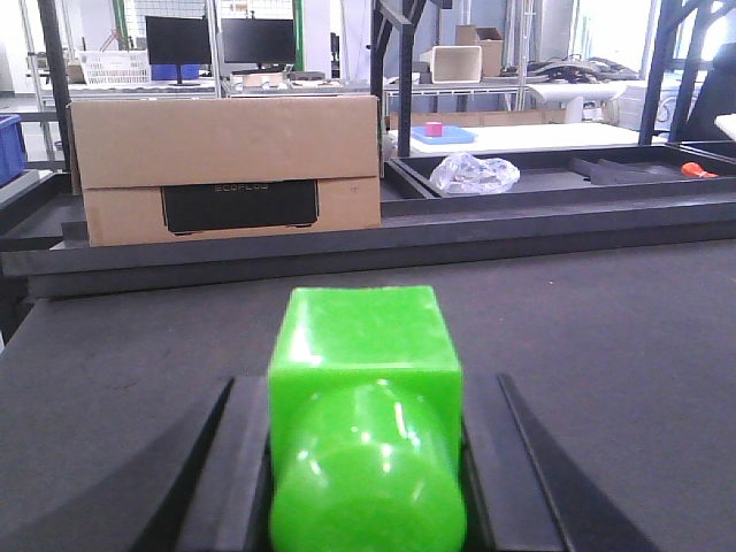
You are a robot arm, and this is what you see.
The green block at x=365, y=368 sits 9 cm from the camera.
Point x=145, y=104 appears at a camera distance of 82 cm.
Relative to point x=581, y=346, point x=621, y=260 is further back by 26 cm.
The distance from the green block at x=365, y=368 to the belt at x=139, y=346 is 70 cm.
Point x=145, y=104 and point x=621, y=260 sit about 81 cm from each other.
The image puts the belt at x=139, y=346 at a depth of 73 cm.
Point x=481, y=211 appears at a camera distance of 122 cm.
